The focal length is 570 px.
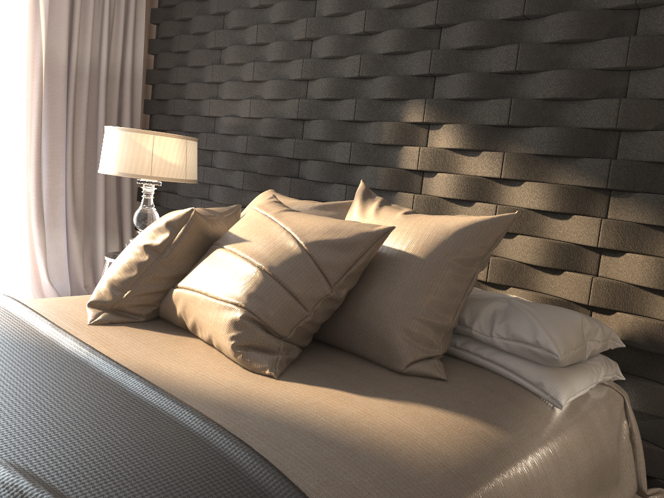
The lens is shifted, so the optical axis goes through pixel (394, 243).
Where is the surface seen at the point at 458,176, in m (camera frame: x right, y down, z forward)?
(0.25, -0.27, 2.27)

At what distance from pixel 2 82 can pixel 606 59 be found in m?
3.24

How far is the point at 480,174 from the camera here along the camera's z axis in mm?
2230

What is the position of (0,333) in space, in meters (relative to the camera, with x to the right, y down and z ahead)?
(-0.99, 0.23, 1.44)

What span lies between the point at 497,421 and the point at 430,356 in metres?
0.28

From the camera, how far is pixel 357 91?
2.67 metres

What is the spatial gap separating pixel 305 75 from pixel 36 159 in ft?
5.79

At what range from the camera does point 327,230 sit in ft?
5.15

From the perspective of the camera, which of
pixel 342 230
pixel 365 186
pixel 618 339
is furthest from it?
pixel 365 186

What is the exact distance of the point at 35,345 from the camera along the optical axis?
4.52ft

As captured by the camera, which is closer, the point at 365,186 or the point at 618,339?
the point at 618,339

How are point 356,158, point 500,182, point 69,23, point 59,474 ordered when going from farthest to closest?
point 69,23, point 356,158, point 500,182, point 59,474

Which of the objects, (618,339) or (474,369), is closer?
(474,369)

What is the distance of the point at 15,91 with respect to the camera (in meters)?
3.27

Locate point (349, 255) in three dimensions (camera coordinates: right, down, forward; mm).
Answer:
(-124, 32, 1553)

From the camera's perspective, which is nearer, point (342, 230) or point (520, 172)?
point (342, 230)

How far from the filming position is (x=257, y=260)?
59.9 inches

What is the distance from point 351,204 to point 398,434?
3.38 feet

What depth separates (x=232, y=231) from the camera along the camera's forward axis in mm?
1699

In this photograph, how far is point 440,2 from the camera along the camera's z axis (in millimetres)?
2322

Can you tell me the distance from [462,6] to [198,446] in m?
1.93

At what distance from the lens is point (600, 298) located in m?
1.92

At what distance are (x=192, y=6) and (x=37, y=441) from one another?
3.20m
